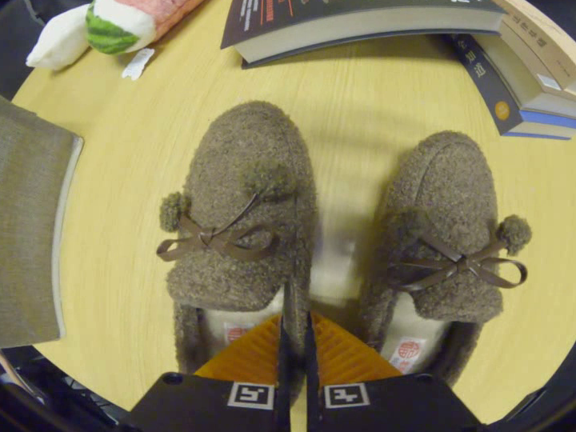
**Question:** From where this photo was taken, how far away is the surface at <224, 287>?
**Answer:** 10.8 cm.

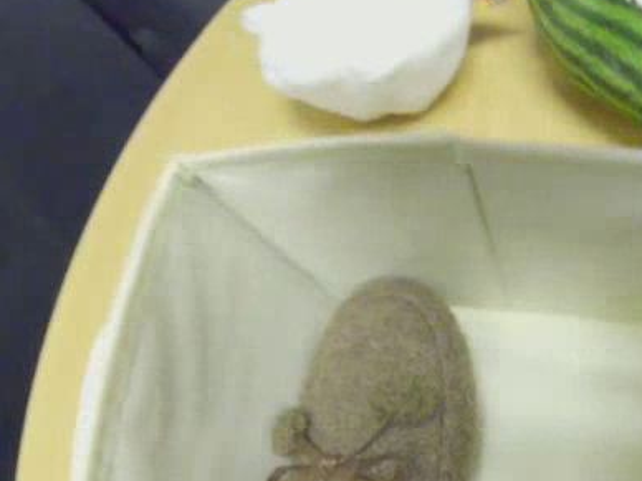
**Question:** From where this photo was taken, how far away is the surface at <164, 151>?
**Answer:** 45.2 cm.

